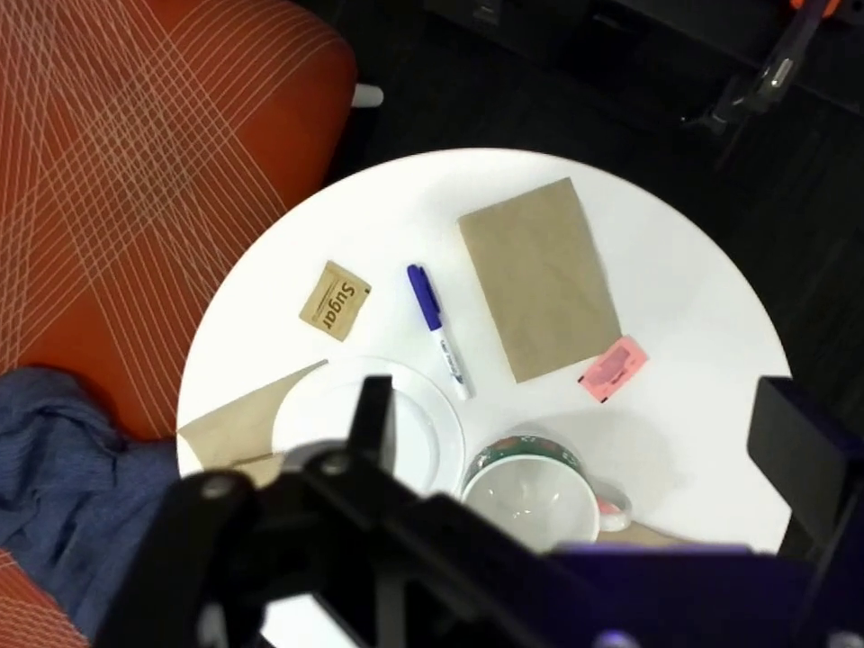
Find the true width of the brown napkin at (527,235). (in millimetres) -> It's about 107 millimetres across.
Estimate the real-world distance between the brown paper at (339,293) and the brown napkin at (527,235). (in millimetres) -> They're about 182 millimetres apart.
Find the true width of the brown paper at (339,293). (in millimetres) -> That'd be about 45 millimetres.
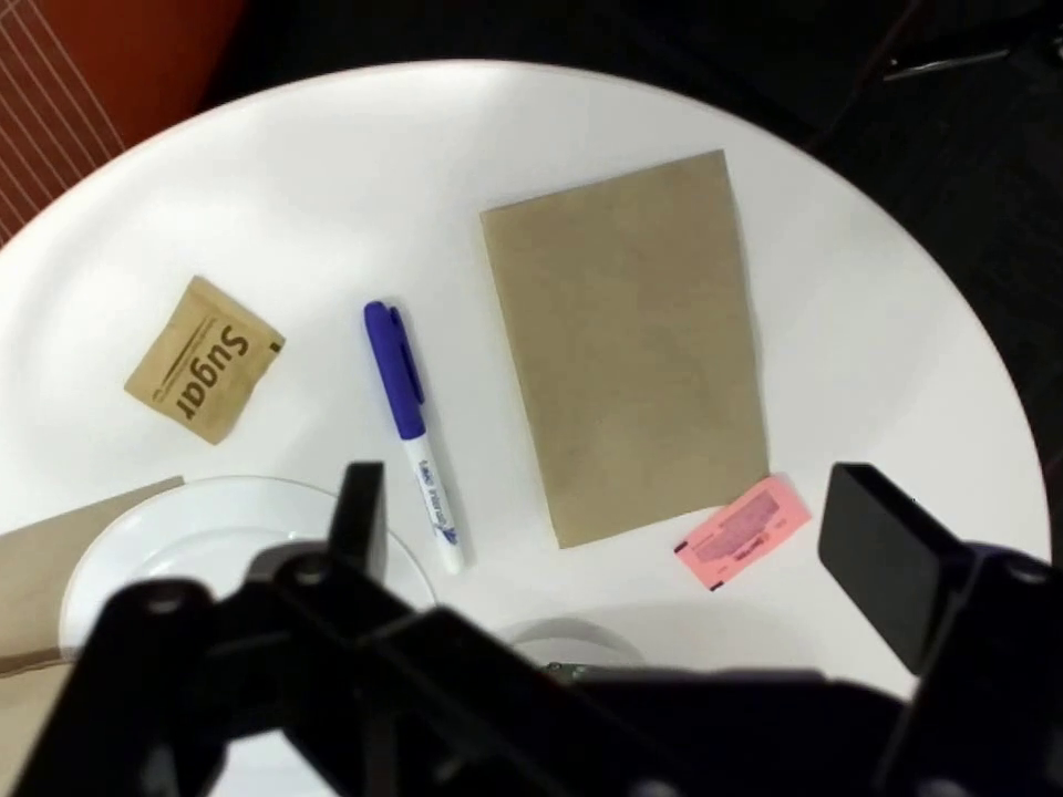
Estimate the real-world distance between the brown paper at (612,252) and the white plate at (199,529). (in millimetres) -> They're about 230 millimetres apart.
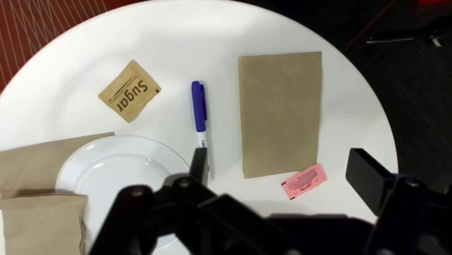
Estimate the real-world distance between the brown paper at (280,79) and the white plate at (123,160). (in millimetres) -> They're about 230 millimetres apart.
